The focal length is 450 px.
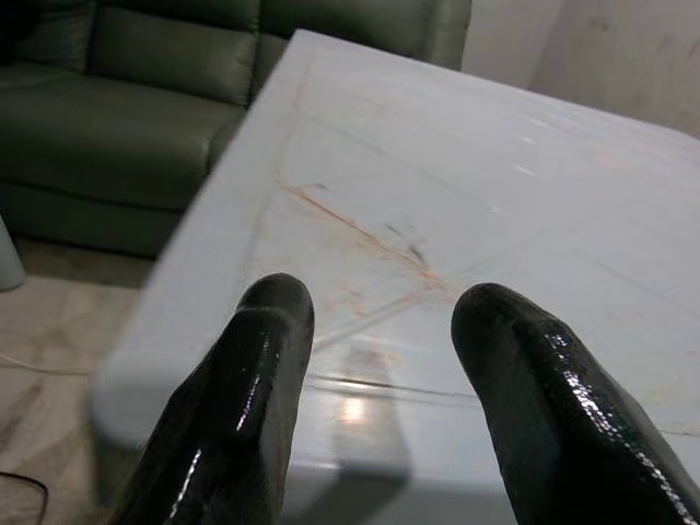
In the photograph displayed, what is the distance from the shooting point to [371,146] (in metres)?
0.364

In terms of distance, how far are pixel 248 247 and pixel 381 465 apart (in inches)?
4.64

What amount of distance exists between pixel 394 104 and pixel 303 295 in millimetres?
435

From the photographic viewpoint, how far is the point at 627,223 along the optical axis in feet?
1.158

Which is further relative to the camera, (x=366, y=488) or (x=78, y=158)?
(x=78, y=158)

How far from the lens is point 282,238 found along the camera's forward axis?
223mm

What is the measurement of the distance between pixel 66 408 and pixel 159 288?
0.857 m

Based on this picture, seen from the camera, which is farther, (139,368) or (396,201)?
(396,201)

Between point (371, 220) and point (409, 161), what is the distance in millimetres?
115

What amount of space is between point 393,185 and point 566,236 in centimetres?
12.4

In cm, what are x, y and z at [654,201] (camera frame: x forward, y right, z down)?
(41.8, 28.6, -5.5)

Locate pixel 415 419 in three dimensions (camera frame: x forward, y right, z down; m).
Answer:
(0.151, 0.021, 0.055)

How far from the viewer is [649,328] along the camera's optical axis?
23.0 centimetres

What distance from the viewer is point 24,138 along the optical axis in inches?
34.38

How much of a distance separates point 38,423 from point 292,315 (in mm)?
967

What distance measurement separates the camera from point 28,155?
2.942 ft

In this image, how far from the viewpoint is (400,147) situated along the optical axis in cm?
37.8

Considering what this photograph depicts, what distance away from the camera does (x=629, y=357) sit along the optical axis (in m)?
0.207

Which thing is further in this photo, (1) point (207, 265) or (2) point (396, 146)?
(2) point (396, 146)

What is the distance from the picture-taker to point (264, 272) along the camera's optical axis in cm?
19.7

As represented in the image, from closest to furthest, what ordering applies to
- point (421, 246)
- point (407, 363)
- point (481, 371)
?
1. point (481, 371)
2. point (407, 363)
3. point (421, 246)

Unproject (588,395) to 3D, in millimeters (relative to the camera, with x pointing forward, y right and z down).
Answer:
(63, 34, 19)

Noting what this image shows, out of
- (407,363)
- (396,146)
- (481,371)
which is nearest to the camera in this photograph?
(481,371)
